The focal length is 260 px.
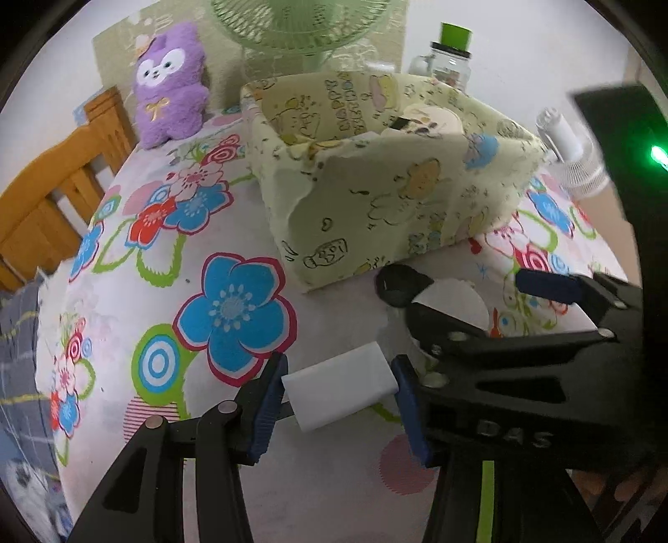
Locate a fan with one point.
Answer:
(304,29)

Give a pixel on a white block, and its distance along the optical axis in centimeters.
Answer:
[340, 391], 9.8 centimeters

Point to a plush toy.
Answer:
(170, 81)

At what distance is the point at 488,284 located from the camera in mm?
172

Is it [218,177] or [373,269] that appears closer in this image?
[373,269]

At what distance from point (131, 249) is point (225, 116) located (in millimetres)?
301

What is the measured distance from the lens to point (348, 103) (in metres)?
0.190

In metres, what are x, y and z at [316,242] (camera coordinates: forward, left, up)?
(0.119, 0.010, 0.024)

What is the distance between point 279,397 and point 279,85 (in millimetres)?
222

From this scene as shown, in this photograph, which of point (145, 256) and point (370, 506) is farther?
point (145, 256)

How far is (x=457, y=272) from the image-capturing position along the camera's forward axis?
0.577 feet

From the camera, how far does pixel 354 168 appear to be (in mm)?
87

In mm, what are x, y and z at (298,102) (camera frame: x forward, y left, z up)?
(175, 34, 163)

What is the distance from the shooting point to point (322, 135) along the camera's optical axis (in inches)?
8.22

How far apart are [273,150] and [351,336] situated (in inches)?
4.30

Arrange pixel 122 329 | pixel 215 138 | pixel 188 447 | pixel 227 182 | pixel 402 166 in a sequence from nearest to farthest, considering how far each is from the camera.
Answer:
1. pixel 188 447
2. pixel 402 166
3. pixel 122 329
4. pixel 227 182
5. pixel 215 138

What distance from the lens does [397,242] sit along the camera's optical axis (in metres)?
0.148

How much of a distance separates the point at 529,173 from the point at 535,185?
0.635 ft

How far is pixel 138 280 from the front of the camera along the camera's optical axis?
16.7 centimetres

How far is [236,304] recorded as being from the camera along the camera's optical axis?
6.26 inches
